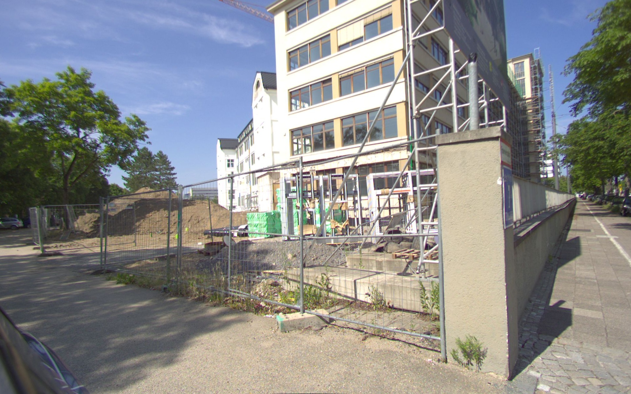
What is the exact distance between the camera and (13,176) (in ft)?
99.8

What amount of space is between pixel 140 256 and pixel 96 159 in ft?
54.9

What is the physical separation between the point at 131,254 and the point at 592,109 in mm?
26964

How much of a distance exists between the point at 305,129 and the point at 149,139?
44.9 ft

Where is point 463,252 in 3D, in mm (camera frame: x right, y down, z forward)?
(3103, 1118, 6671)

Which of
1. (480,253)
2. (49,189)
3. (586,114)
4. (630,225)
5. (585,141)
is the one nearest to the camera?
(480,253)

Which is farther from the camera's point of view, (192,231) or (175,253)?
(192,231)

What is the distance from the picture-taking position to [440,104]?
4.28 metres

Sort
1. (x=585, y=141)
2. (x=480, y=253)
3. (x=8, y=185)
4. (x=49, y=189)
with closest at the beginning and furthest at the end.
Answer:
(x=480, y=253), (x=585, y=141), (x=8, y=185), (x=49, y=189)

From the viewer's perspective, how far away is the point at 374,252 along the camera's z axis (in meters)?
9.53

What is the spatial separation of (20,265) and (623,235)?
21191mm

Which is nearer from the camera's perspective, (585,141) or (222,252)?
(222,252)

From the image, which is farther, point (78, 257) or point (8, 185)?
point (8, 185)

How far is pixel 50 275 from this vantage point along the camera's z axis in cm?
893

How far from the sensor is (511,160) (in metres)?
2.55

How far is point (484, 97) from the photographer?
285 cm

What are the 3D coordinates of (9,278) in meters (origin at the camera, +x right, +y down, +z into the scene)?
(-8.09, 2.15, 8.79)

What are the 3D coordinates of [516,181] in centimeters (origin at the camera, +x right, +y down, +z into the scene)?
(157, -11, 250)

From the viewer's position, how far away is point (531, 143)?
63.2 meters

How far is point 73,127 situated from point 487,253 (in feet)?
81.3

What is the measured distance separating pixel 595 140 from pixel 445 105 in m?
22.2

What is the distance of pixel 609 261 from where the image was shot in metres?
6.88

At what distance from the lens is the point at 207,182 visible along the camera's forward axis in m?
5.76
